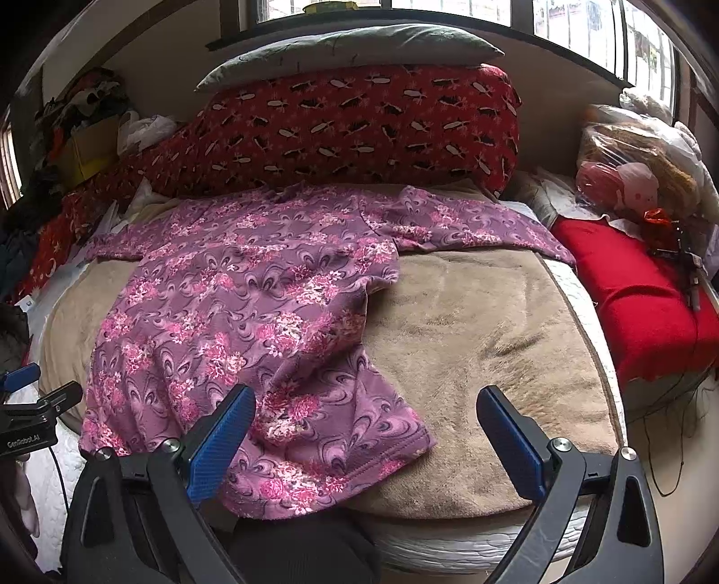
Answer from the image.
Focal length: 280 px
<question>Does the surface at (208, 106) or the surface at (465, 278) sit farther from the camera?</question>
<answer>The surface at (208, 106).</answer>
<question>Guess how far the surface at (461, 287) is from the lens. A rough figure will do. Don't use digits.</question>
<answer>Three hundred nineteen millimetres.</answer>
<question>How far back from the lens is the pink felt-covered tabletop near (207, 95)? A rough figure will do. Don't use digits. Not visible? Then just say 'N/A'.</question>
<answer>N/A</answer>
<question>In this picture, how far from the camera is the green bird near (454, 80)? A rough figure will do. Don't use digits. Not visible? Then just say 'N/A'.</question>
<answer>N/A</answer>
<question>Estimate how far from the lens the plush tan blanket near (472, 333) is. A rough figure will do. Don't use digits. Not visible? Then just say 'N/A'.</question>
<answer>Two hundred seventy-four millimetres.</answer>
